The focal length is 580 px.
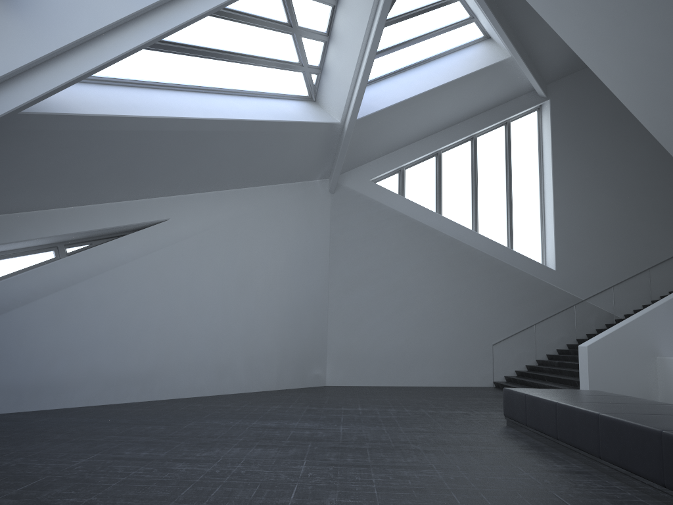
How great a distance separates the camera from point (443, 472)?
556 cm

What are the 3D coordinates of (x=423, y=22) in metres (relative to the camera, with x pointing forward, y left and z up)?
(15.94, -2.38, 6.28)

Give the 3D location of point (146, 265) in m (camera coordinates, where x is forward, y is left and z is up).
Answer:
(11.41, 3.71, -0.25)

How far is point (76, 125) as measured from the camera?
9337 mm

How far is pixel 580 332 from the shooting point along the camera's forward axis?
1882 cm

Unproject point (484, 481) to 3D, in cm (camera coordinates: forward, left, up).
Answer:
(523, -133, -205)

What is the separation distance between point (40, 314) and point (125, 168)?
300cm

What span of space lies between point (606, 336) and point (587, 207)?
9.36 m

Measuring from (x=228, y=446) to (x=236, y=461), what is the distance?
898mm

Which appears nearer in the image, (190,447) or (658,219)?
(190,447)

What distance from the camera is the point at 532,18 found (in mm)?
16528

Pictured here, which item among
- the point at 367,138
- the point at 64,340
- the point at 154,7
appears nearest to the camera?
the point at 154,7

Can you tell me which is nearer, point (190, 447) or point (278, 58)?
point (190, 447)

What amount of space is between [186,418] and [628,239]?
16.7 m

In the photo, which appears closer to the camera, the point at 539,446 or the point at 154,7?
the point at 539,446

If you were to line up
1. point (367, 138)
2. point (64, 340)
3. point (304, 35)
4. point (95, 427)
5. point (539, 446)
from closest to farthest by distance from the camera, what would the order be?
point (539, 446)
point (95, 427)
point (64, 340)
point (304, 35)
point (367, 138)

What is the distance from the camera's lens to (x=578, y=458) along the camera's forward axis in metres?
6.32

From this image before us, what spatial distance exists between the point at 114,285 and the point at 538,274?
13259mm

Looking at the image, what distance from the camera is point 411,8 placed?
50.1 feet

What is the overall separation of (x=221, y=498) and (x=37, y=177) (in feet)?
23.4

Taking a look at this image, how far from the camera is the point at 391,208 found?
697 inches

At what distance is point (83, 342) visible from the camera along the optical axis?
1016cm

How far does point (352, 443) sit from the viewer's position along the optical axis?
7051 millimetres
